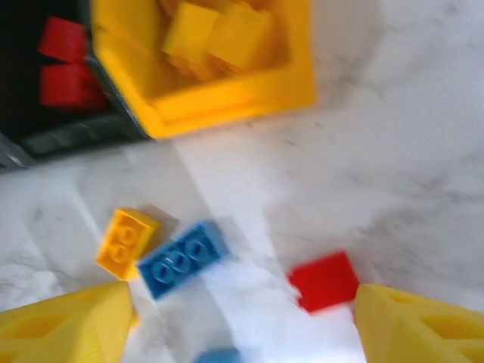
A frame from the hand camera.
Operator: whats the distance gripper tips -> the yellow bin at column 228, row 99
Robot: That's about 136 millimetres.
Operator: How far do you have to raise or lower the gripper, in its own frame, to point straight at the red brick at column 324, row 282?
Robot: Go 67 millimetres down.
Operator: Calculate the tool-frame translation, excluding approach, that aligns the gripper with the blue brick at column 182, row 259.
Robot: Move 45 millimetres left and 69 millimetres down.
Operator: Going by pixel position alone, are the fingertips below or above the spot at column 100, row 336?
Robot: In the image, the fingertips are above the spot at column 100, row 336.
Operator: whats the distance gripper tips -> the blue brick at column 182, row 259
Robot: That's about 132 millimetres.
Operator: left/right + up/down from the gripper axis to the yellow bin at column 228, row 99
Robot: It's 11 millimetres left and 41 millimetres up.
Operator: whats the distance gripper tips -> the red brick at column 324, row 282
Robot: That's about 116 millimetres.
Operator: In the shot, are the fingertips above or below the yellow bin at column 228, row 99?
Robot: In the shot, the fingertips are below the yellow bin at column 228, row 99.
